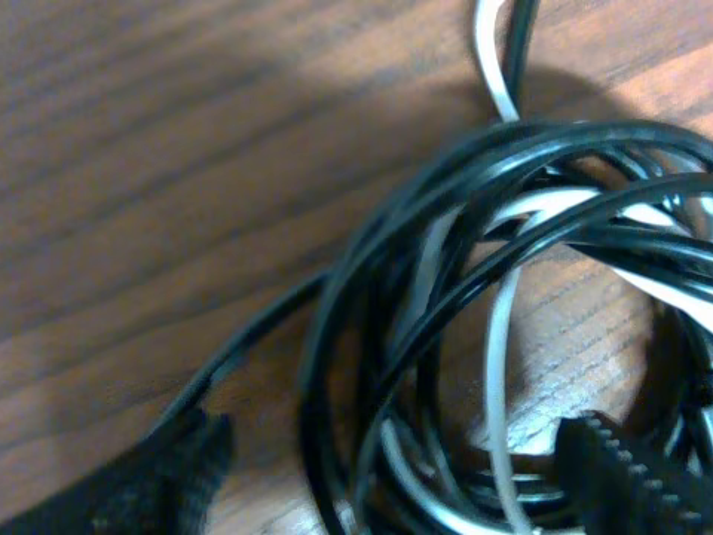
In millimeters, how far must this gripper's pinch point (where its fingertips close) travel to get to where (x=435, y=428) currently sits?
9

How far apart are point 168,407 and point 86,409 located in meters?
0.02

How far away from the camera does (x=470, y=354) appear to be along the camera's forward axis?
107 millimetres

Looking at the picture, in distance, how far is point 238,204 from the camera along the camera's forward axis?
10.3 cm

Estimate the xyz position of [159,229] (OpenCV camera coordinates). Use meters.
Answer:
(-0.040, -0.008, 0.103)

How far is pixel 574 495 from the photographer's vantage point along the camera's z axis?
0.299 ft

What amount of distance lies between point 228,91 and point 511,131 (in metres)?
0.06

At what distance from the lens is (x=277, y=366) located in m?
0.10

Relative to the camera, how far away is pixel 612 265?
8.9 cm

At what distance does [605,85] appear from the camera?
105 mm

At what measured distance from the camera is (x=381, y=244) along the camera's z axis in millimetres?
82

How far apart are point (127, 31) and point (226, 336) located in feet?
0.21

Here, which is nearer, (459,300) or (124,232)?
(459,300)

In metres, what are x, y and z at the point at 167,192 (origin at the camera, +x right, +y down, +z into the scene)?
(-0.039, -0.015, 0.103)

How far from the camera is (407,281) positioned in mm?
86

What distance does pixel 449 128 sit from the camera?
0.10 meters

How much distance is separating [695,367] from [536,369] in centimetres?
3.3

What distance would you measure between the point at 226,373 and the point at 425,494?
0.06 metres

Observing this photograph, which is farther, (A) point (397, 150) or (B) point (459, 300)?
(A) point (397, 150)

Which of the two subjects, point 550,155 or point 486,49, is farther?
point 486,49

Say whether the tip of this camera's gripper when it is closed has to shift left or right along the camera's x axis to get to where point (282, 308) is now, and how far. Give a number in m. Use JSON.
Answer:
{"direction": "left", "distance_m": 0.022}

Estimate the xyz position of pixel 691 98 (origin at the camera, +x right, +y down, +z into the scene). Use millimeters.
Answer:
(79, -40, 106)

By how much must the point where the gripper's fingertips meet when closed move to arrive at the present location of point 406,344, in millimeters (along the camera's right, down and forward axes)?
(2, -21, -12)
